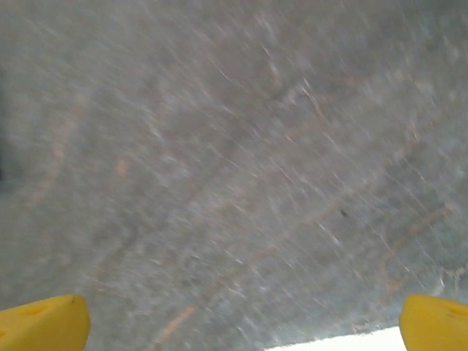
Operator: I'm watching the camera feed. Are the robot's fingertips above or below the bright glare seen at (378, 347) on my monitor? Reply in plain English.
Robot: In the photo, the robot's fingertips are above the bright glare seen at (378, 347).
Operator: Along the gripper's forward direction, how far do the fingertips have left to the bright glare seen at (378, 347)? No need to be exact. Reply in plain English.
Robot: Moving straight along its axis, the tool tip reaches the level of the bright glare seen at (378, 347) after 9 centimeters.
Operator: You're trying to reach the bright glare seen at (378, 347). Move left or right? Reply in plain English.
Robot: The bright glare seen at (378, 347) is positioned to the gripper's right.
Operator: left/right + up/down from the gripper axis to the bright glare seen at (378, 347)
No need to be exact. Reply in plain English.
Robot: In the tool frame, pointing the fingers straight at the bright glare seen at (378, 347) calls for a shift of 10 centimeters to the right and 14 centimeters down.
